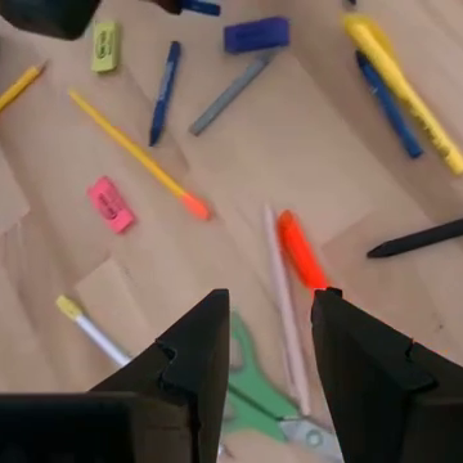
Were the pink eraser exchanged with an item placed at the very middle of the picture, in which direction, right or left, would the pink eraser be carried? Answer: right
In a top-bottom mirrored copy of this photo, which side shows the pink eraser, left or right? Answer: left
